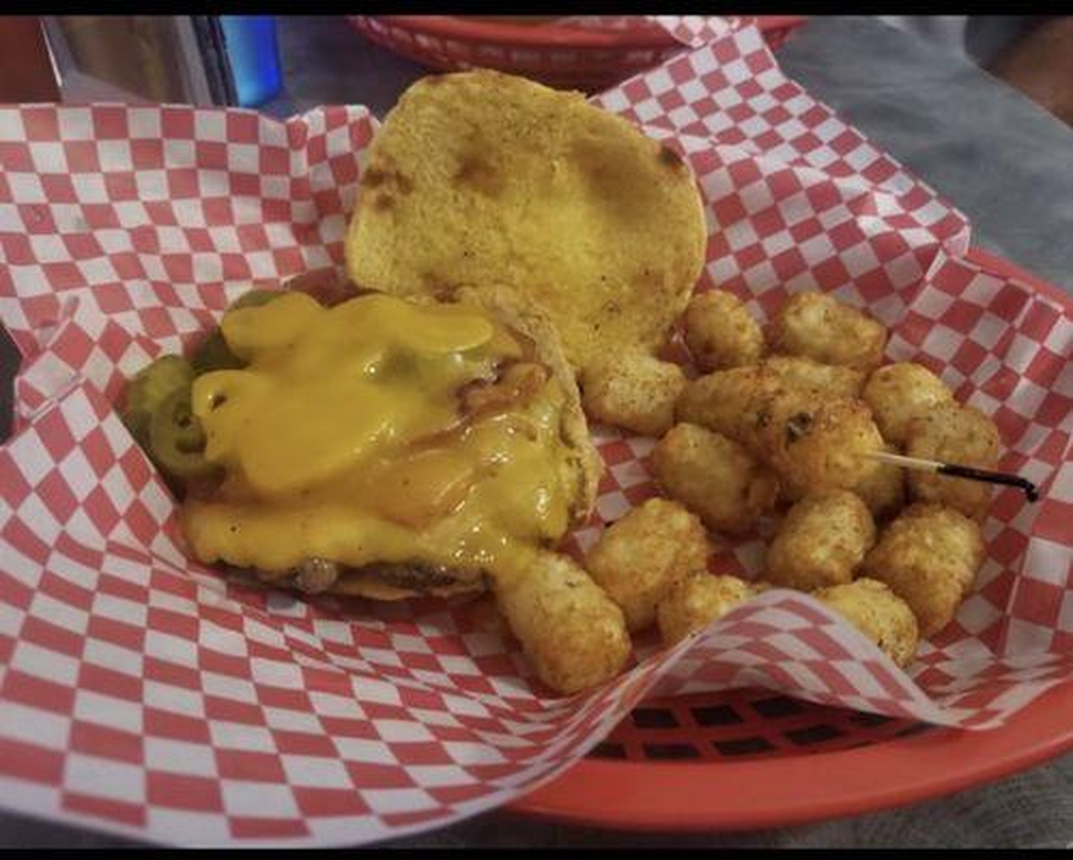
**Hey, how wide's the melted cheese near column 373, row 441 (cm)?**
Approximately 10.8 cm.

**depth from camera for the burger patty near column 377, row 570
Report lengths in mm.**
Approximately 457 mm.

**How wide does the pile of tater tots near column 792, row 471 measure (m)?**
Approximately 0.125 m.

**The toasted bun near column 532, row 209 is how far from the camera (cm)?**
Approximately 54.9 cm.

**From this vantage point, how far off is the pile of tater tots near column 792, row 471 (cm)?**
Approximately 48.9 cm.

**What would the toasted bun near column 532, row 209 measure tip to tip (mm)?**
Approximately 119 mm.

